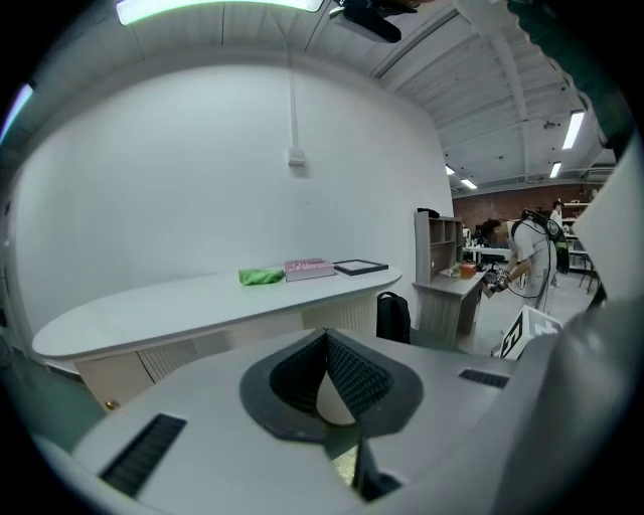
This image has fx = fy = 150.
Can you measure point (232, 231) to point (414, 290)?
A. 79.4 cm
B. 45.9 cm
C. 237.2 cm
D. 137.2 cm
D
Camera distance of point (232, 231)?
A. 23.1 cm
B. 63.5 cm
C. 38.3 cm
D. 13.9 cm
B
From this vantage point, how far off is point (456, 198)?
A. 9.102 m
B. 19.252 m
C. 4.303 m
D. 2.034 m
C
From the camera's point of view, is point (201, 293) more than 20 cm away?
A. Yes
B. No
A
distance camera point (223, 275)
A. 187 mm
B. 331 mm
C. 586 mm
C
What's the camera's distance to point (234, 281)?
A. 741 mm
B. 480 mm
B
